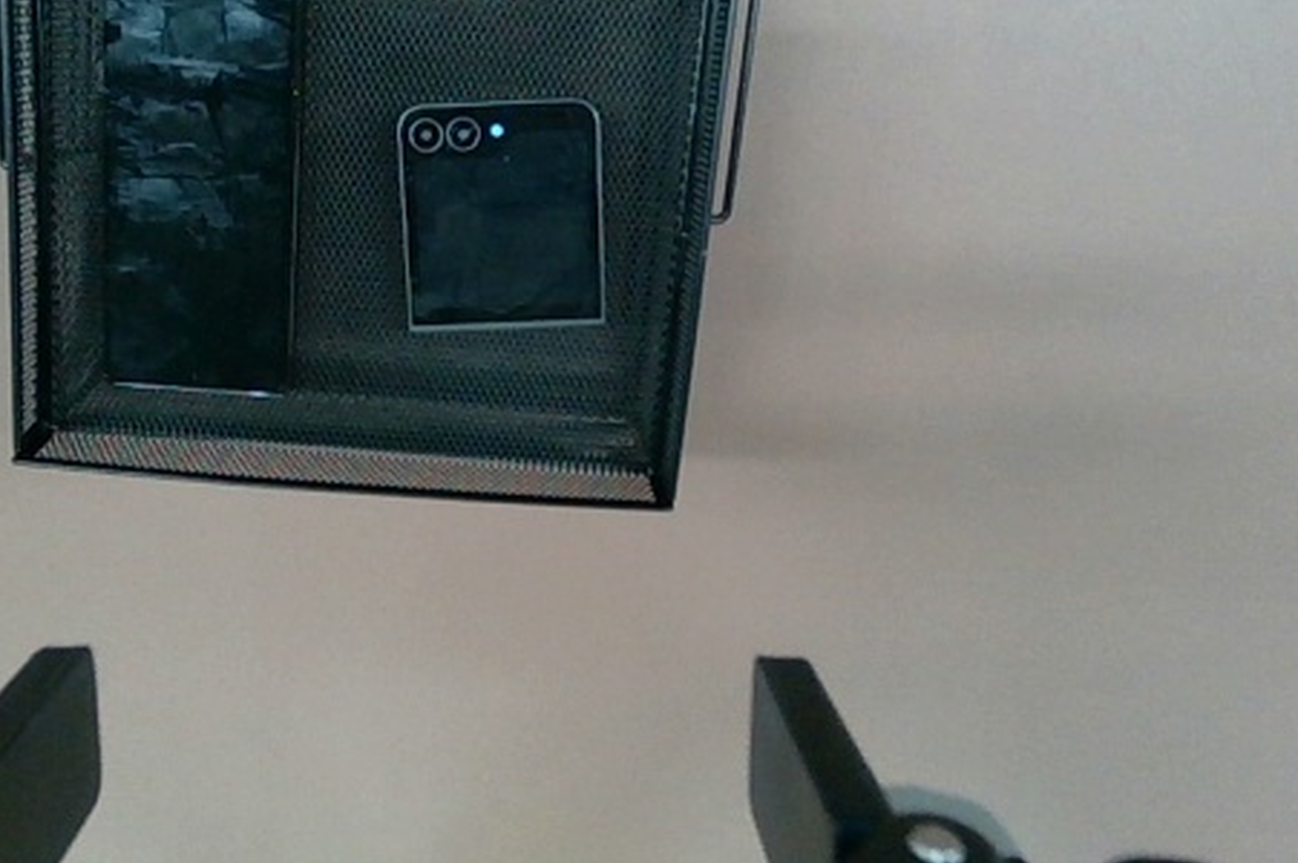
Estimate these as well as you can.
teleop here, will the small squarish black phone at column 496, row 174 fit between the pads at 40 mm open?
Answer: nope
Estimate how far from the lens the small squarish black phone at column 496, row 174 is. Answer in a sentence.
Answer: The distance between the lens and the small squarish black phone at column 496, row 174 is 0.482 m.
